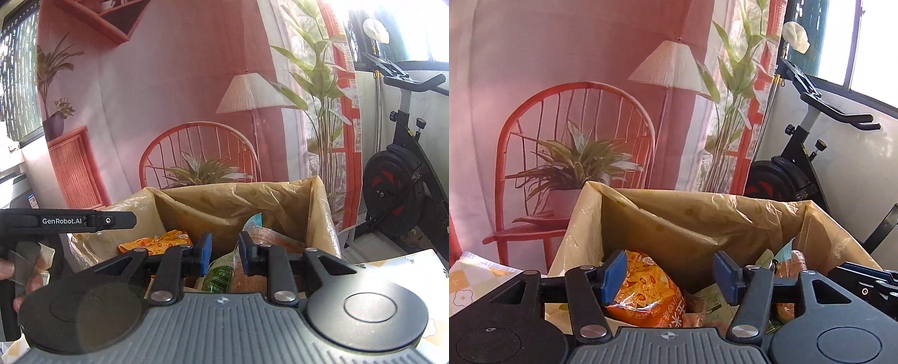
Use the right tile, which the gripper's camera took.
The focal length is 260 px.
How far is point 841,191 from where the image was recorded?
116.1cm

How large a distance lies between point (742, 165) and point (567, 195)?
67.9 cm

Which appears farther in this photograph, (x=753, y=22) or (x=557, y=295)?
(x=753, y=22)

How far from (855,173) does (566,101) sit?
1312 mm

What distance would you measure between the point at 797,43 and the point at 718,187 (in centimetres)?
106.1

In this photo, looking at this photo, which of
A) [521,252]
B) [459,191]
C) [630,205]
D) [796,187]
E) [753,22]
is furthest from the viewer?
[796,187]

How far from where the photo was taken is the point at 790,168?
112.6cm

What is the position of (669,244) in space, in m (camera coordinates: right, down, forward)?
(-0.004, 0.075, 0.305)

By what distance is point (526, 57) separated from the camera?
1.269ft

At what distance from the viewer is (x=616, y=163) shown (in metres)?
0.628

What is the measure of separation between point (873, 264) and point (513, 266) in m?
0.728

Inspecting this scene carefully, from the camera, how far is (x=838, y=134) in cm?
116.0

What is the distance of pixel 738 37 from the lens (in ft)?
2.282

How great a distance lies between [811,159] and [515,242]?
1170mm

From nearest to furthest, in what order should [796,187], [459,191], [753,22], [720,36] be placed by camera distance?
[459,191]
[720,36]
[753,22]
[796,187]

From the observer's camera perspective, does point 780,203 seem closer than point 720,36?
Yes

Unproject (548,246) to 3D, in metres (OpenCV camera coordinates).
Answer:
(-0.321, 0.163, 0.595)

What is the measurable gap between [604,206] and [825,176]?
1322 mm

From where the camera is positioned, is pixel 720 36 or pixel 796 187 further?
pixel 796 187

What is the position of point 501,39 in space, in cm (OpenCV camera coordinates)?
(-30.9, -26.6, 33.7)

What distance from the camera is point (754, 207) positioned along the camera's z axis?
0.308 m

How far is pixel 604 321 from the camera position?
6.3cm

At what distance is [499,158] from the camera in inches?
17.17
